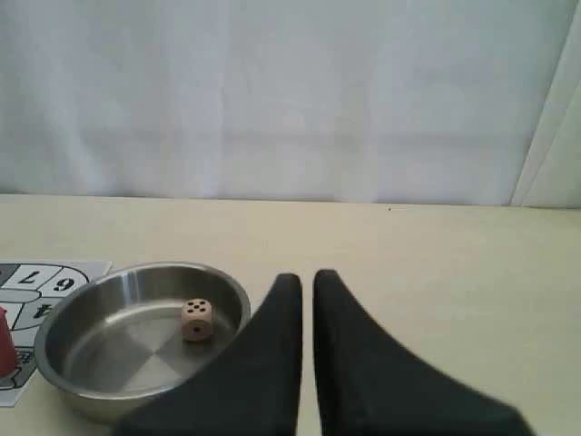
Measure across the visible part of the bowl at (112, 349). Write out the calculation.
Actual size: about 17.6 cm
Edges: (49, 381), (232, 278)
Size in the image = sqrt((232 - 49)^2 + (381 - 278)^2) = 210 px
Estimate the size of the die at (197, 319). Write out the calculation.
Actual size: about 3.9 cm
Edges: (197, 299), (197, 341)
Size in the image = 341 - 299 = 42 px
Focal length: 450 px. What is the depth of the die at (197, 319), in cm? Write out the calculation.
Distance from the camera = focal length * actual size / size in the image = 450 * 3.9 / 42 = 41.8 cm
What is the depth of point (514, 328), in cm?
45.7
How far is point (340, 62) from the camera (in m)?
0.641
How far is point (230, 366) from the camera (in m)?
0.072
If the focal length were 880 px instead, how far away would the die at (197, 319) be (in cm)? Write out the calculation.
Distance from the camera = focal length * actual size / size in the image = 880 * 3.9 / 42 = 81.7 cm
